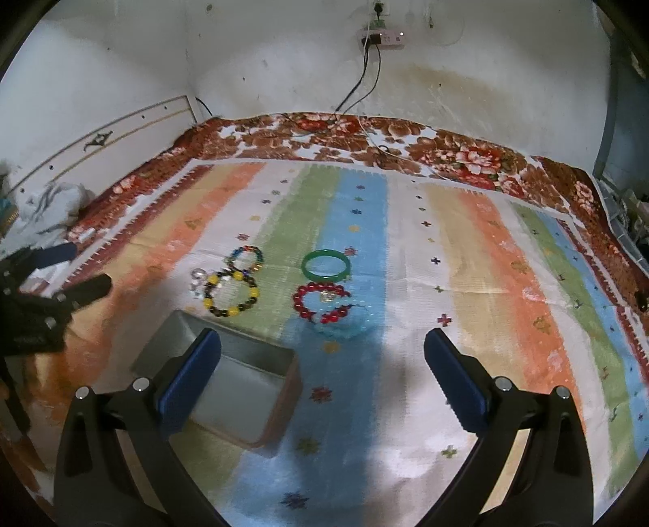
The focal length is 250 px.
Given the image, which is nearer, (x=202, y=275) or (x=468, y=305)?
(x=468, y=305)

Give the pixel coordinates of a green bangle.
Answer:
(325, 265)

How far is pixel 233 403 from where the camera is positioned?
0.714 ft

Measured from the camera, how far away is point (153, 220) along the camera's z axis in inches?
19.15

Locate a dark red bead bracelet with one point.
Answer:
(320,302)

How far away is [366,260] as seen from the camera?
0.393 m

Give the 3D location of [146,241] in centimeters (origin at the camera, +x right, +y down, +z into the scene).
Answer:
(-37.2, -4.3, 42.3)

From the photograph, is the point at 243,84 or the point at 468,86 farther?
the point at 243,84

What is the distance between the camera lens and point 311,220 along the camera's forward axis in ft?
1.555

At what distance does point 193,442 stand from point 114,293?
11.54 inches

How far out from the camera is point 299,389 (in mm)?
223

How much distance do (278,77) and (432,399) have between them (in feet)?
4.114

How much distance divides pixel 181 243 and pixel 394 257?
387 mm

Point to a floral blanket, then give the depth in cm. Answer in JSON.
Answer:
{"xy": [446, 149], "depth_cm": 76.2}

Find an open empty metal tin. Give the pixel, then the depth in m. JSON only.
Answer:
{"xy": [239, 389], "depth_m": 0.230}

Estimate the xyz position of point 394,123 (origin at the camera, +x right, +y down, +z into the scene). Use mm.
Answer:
(279, -556, 864)

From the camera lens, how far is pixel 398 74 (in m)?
0.775

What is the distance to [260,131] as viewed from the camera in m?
0.903

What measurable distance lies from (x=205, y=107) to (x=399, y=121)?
1.014m

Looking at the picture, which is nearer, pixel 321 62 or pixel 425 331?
pixel 425 331

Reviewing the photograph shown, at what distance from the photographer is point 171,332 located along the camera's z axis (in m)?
0.225

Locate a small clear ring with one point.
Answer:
[198, 275]
